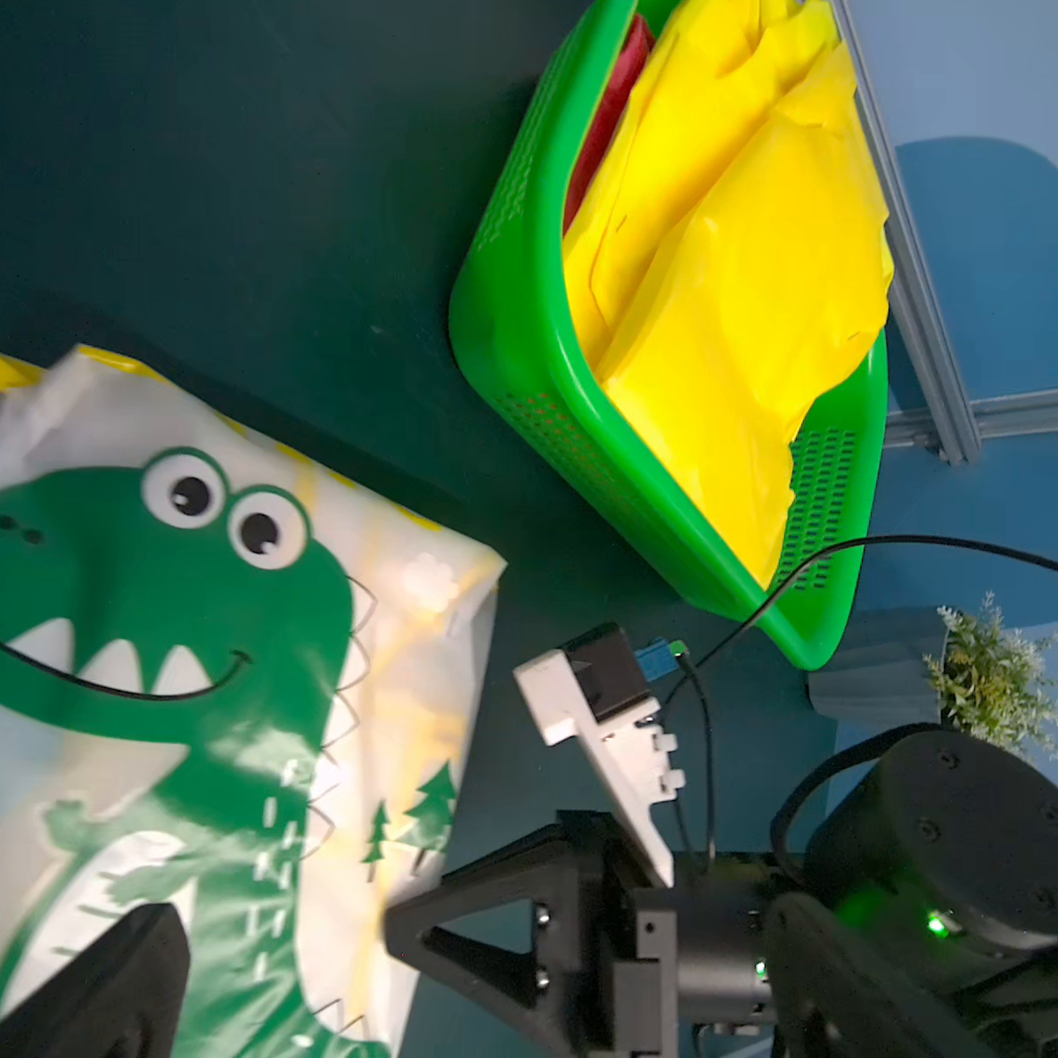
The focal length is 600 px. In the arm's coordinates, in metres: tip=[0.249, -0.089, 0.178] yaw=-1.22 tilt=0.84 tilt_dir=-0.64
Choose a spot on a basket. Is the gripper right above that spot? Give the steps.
Basket: pixel (512, 328)
Going straight down, the gripper lands at: (219, 709)
Error right in the picture: about 0.105 m
Error up in the picture: about 0.122 m
Picture right, in the arm's axes = (cos(yaw), sin(yaw)) = (cos(-1.22), sin(-1.22)) = (0.344, -0.939)
Picture up, in the arm's axes = (-sin(yaw), cos(yaw)) = (0.939, 0.344)
Move = error right * picture right + error up * picture up = 0.105 * (0.344, -0.939) + 0.122 * (0.939, 0.344) = (0.151, -0.057) m
Goal = tip + move = (0.249, -0.089) + (0.151, -0.057) = (0.400, -0.146) m
Distance to move = sqrt(0.151^2 + (-0.057)^2) = 0.161 m
Lined up (within 0.02 m)? 0.161 >= 0.02, so no
